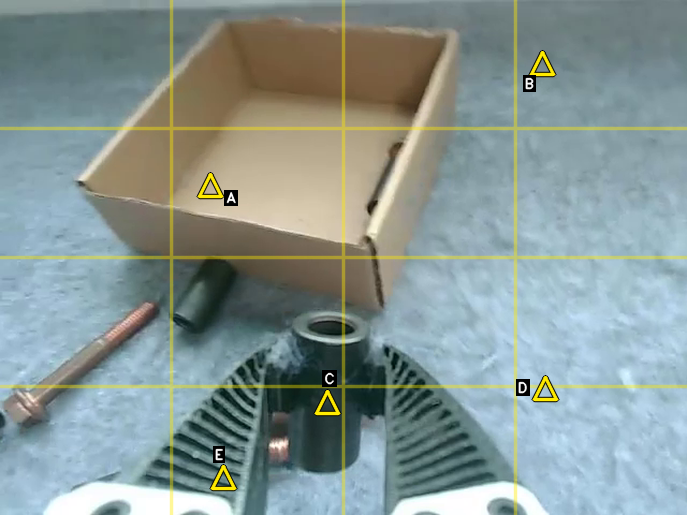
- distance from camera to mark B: 12.7 inches
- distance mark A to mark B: 9.0 inches
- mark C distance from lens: 4.4 inches
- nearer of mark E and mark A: mark E
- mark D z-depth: 7.7 inches
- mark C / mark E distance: 1.4 inches
